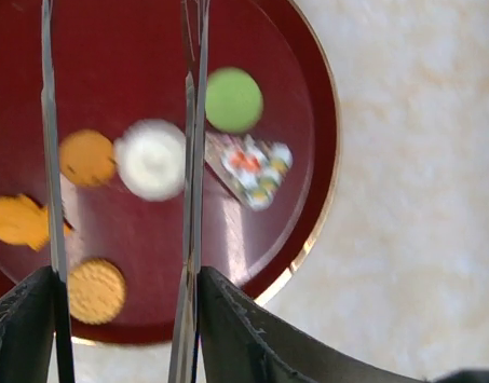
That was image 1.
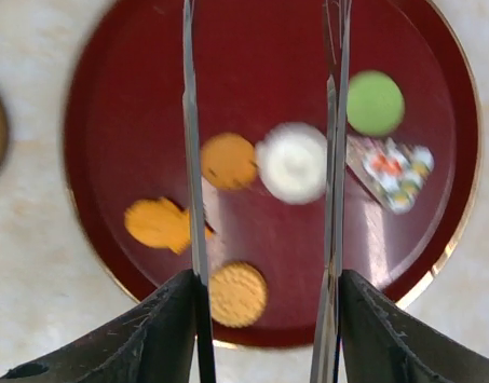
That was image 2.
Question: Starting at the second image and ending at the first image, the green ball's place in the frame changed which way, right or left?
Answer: Left

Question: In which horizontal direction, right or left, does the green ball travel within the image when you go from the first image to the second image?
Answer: Right

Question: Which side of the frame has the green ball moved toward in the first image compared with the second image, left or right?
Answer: Left

